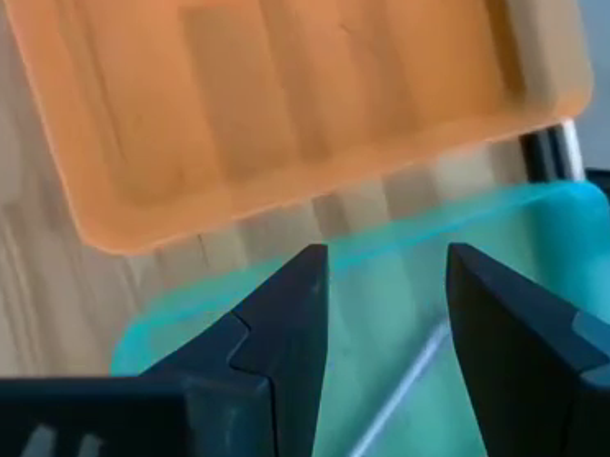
pre-approach gripper alignment for the orange bin at pixel (269, 59) (mm): 53 to the left and 12 up
tool-frame planar TCP move to the thin stick at pixel (414, 372) (mm): 31 to the right and 173 down
fingertip approach distance the thin stick at pixel (414, 372) (mm): 167
forward reach from the jaw tips to the orange bin at pixel (269, 59) (mm): 202
